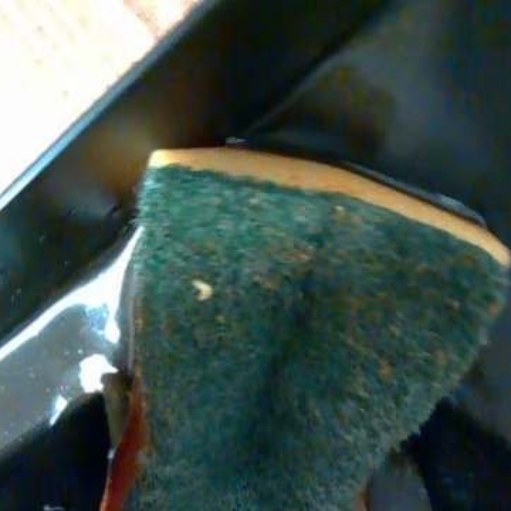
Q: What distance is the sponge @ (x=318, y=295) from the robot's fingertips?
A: about 1.7 in
